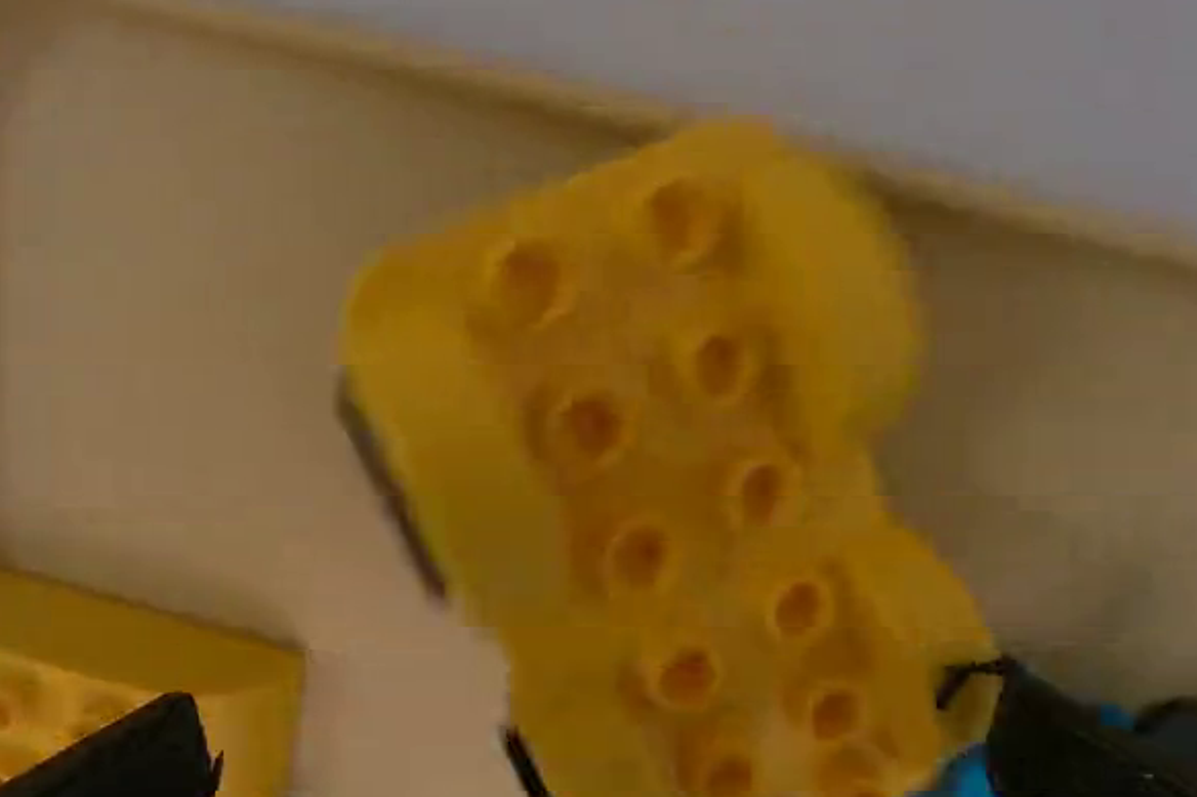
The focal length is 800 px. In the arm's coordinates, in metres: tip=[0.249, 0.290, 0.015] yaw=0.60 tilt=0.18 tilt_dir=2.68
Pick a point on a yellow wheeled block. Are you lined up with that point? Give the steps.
Yellow wheeled block: pixel (46, 660)
Going straight down, the gripper lands at: (597, 728)
Error right in the picture: about -0.090 m
Error up in the picture: about -0.010 m, ignoring height (the point only appears above the landing spot because of the viewpoint)
Picture right, in the arm's axes = (cos(yaw), sin(yaw)) = (cos(0.60), sin(0.60)) = (0.825, 0.565)
Picture up, in the arm's axes = (-sin(yaw), cos(yaw)) = (-0.565, 0.825)
Move = error right * picture right + error up * picture up = -0.090 * (0.825, 0.565) + (-0.010) * (-0.565, 0.825) = (-0.069, -0.059) m
Target = tip + move = (0.249, 0.290) + (-0.069, -0.059) = (0.180, 0.231) m
Length of the move = sqrt((-0.069)^2 + (-0.059)^2) = 0.091 m
Lined up (within 0.02 m)? 0.091 >= 0.02, so no
